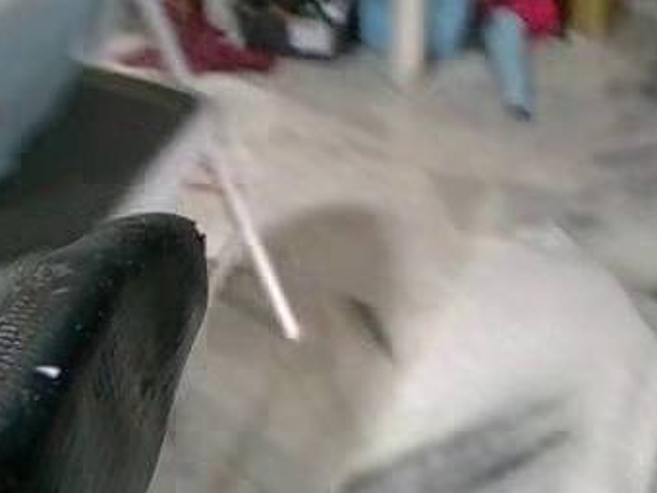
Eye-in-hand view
Question: Tell me how far into the scene the surface at (381, 269) sits, measured from the camera.
Answer: Close to 112.7 centimetres.

Question: Length of the straight line joining the surface at (505, 362) and the surface at (489, 362)?
Answer: approx 2.0 centimetres

Question: I want to know how far the surface at (283, 292) is from the camera.
Answer: It's 110.8 centimetres away.

Question: The surface at (505, 362) — depth?
Answer: Looks like 100.7 centimetres.

